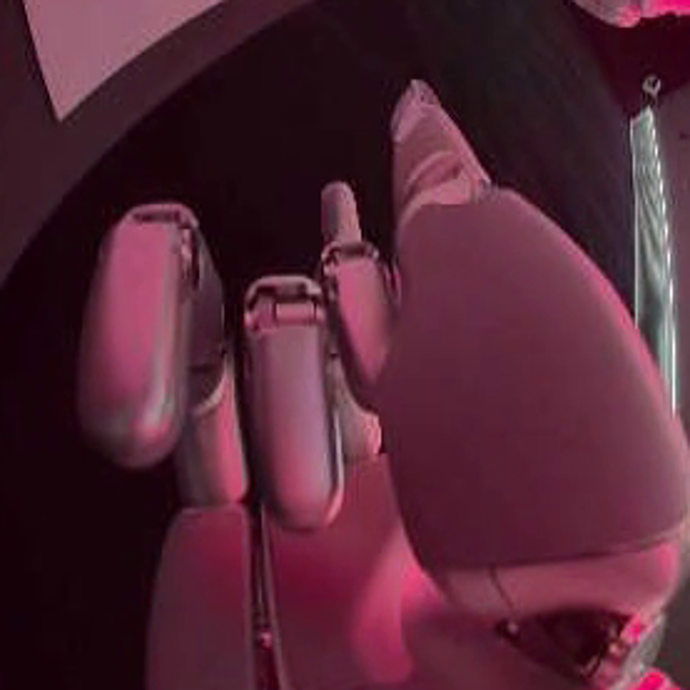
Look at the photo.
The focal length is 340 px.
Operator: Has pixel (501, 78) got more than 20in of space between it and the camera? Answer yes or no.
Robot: Yes
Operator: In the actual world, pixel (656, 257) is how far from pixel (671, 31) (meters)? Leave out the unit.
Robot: 1.609
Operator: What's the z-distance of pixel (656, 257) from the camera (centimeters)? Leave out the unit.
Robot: 123.0
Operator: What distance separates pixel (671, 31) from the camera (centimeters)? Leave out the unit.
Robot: 113.9
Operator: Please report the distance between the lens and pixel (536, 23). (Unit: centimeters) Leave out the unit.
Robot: 126.5
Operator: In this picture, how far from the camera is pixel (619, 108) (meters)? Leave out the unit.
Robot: 1.670
